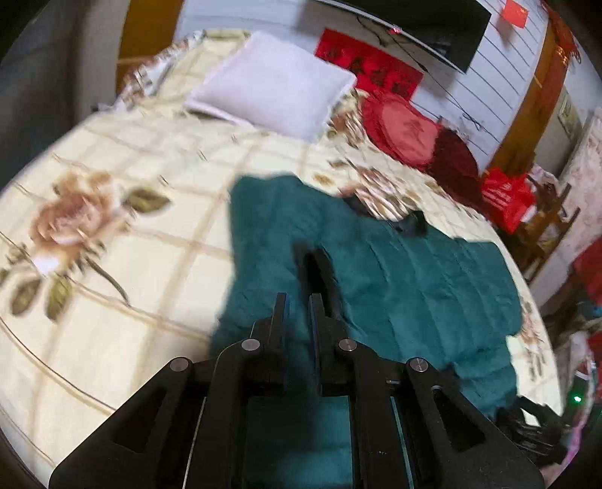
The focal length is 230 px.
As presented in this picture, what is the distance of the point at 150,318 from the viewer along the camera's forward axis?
175 mm

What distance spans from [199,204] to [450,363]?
0.347 m

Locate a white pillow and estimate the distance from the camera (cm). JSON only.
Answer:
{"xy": [274, 98], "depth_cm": 53.0}

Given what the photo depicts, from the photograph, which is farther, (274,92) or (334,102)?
(334,102)

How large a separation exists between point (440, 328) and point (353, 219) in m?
0.145

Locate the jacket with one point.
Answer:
[414,278]

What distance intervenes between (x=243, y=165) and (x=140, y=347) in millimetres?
337

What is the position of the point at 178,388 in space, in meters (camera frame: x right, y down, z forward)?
(-0.035, 0.041, 0.052)

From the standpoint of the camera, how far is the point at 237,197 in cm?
25.4

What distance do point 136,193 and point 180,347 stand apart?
0.743ft

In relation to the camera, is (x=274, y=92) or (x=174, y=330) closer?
(x=174, y=330)

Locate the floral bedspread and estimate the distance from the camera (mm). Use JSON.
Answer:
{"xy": [113, 263], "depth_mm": 191}

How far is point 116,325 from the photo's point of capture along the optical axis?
155 millimetres

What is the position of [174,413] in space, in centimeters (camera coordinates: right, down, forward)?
(-3.3, 4.4, 4.3)

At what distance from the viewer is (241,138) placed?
46.1 cm

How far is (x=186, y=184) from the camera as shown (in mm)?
309

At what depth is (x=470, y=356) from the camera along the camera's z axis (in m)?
0.164

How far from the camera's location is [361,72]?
2.533 feet

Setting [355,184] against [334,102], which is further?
[334,102]

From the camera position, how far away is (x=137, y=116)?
41.8 cm
